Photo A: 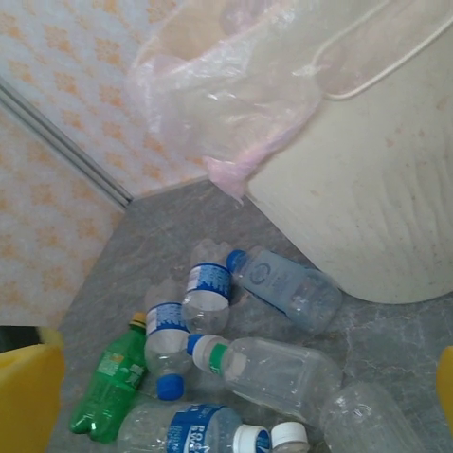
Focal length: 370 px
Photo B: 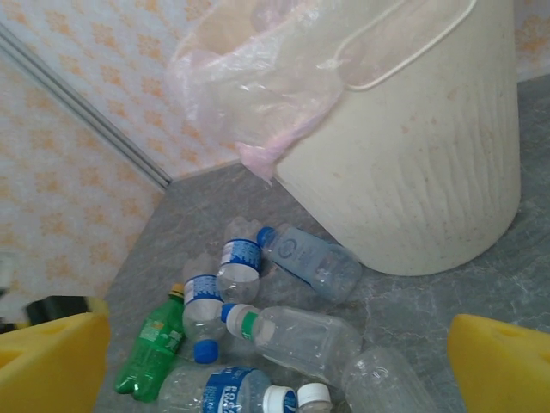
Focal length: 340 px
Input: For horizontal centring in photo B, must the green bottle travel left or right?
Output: right
